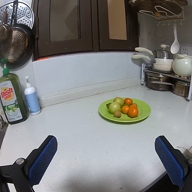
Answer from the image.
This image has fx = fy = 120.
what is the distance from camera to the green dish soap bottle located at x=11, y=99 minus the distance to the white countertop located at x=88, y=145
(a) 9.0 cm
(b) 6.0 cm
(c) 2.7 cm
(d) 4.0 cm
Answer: a
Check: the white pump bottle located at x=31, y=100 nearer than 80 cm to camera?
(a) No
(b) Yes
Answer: b
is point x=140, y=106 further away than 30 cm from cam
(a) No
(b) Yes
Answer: b
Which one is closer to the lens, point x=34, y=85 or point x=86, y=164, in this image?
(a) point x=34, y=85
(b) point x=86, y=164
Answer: b
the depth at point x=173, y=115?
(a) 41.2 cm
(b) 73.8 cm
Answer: a
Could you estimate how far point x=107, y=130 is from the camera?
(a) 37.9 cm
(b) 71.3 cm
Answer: a
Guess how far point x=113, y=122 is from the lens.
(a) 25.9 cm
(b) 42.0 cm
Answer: b
